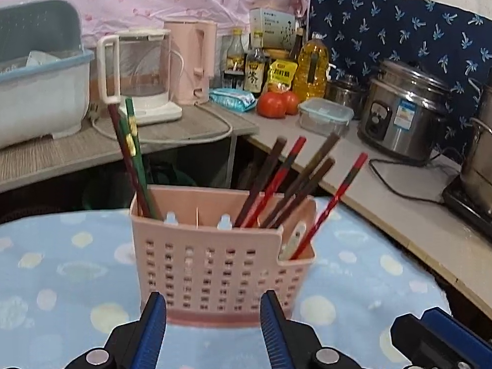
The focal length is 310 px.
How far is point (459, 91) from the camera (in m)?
0.681
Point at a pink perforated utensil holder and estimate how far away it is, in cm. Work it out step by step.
Position in the image: (212, 274)
Opposite edges: (135, 254), (312, 261)
Apparent span = sqrt((312 - 135)**2 + (261 - 254)**2) = 177 px
True span ~ 17.9 cm
Distance = focal length * true span / apparent span = 310 * 17.9 / 177 = 31.4 cm
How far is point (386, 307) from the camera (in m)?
0.367
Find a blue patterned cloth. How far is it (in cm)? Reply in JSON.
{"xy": [366, 28], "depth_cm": 88.2}
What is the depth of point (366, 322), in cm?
35.3
